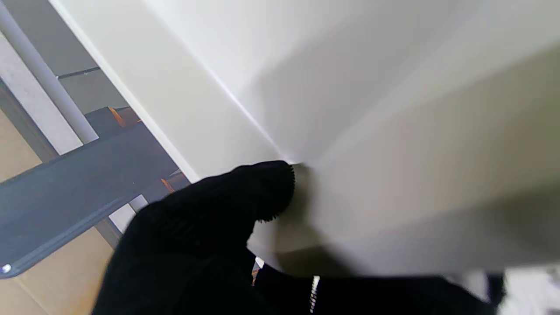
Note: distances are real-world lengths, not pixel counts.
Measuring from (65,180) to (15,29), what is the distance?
17.0 cm

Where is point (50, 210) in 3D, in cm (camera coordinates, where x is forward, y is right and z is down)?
(24.7, -23.1, 5.1)

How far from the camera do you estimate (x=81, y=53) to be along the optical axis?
0.930ft

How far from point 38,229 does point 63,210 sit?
27 millimetres

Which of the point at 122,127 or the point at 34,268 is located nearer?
the point at 34,268

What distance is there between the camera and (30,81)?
0.25 metres

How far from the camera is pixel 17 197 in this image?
0.23 meters

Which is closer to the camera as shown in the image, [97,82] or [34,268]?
[34,268]

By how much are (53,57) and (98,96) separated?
0.192ft

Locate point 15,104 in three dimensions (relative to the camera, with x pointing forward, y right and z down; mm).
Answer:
(242, -263, -59)

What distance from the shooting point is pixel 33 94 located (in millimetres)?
251

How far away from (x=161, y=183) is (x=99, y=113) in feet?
0.36

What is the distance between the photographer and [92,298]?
260 mm

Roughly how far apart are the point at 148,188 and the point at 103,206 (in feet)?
0.17

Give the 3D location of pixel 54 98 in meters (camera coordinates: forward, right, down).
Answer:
(0.261, -0.239, -0.071)

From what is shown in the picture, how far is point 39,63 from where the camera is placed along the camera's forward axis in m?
0.26

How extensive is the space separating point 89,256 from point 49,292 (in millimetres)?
45

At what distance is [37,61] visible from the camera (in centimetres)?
25.6

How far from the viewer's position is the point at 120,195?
288 mm

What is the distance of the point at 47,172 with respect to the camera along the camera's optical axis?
0.25m
